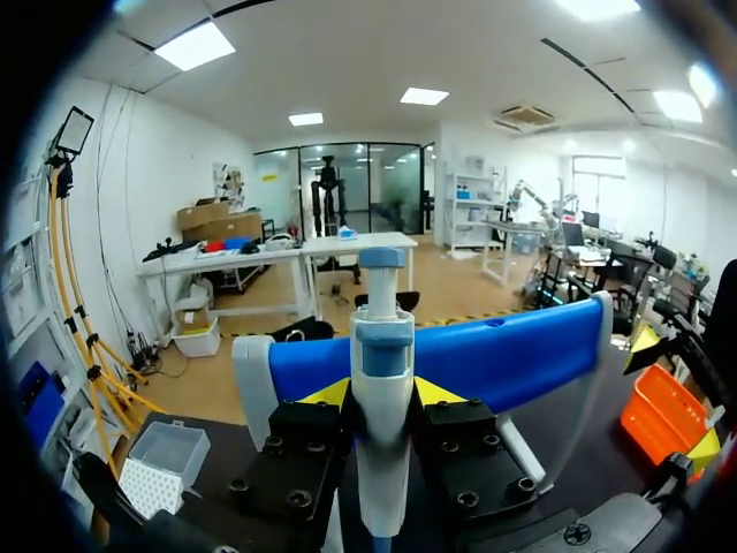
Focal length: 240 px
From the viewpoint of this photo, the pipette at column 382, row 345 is 8 centimeters away.
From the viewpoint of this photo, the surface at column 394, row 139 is 496 centimeters away.
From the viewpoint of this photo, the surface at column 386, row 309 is 9 centimeters away.
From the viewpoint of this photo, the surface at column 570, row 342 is 13 centimeters away.
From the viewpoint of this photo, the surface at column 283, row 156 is 478 centimeters away.
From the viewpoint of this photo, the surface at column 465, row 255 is 406 centimeters away.
